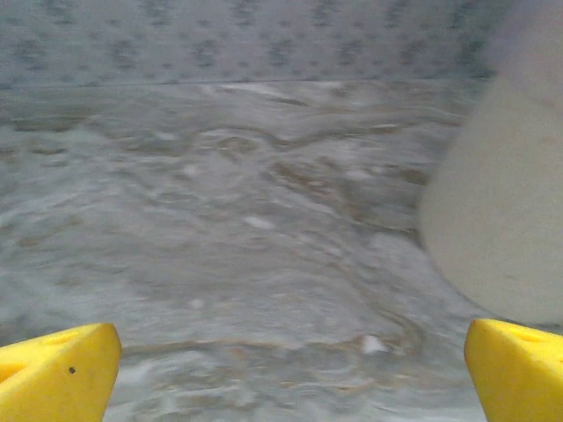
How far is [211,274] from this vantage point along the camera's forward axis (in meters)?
0.360

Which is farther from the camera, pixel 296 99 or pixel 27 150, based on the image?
pixel 296 99

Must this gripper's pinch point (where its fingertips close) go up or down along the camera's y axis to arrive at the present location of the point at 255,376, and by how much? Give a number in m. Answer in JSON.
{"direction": "down", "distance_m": 0.115}

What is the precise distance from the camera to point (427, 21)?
547mm

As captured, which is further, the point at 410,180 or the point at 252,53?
the point at 252,53

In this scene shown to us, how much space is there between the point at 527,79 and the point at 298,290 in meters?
0.272

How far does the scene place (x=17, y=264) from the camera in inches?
13.36

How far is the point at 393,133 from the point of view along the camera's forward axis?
52.0 cm

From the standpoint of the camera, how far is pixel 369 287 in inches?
14.77

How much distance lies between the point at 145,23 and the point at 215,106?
0.138 metres

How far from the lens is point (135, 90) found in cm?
49.8

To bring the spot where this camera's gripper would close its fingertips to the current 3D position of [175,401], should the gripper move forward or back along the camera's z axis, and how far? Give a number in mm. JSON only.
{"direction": "forward", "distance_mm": 201}

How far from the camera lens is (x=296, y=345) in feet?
1.090

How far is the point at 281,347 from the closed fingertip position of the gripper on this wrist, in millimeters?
255

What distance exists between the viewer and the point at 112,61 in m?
0.491

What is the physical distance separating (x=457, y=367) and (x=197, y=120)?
0.432 metres

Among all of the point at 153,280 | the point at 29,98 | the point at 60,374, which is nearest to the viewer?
the point at 60,374

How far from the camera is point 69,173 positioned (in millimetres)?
406

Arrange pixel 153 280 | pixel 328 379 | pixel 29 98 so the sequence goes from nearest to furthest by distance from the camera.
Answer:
pixel 328 379
pixel 153 280
pixel 29 98

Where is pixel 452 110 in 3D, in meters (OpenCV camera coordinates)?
(0.277, -0.168, 0.570)

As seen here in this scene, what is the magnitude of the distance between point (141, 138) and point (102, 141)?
0.047m

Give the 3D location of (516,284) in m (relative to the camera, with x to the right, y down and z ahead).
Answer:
(0.225, 0.071, 0.333)

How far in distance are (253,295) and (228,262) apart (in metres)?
0.046

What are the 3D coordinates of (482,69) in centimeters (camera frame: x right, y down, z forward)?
(37.4, -27.1, 65.0)

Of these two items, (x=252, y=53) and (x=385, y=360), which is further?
(x=252, y=53)

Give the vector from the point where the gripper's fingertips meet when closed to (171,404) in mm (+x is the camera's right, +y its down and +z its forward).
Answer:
(-99, 130, 198)

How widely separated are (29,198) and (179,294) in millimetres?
208
